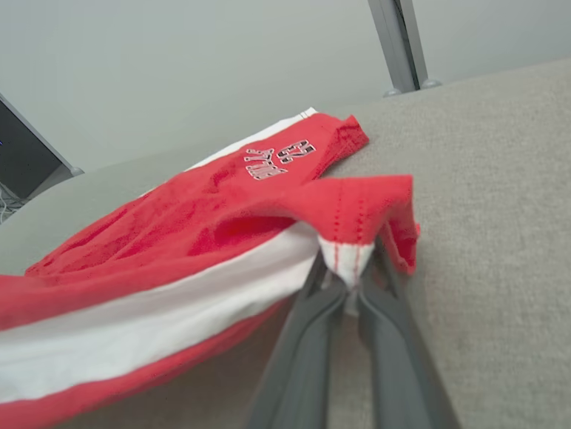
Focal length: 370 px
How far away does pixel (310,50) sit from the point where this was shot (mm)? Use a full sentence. The distance from the camera to pixel (310,50) is 656 mm.
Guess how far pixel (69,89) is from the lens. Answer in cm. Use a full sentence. From the lens, pixel (69,89) is about 97.1 cm away.
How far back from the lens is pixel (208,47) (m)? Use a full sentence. The camera is separated from pixel (208,47) by 0.736 m.
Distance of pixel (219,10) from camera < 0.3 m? Nope
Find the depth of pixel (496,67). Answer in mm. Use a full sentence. From the lens, pixel (496,67) is about 545 mm away.
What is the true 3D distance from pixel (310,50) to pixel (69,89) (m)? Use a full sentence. From pixel (310,50) to pixel (69,89) it is 0.637 m.
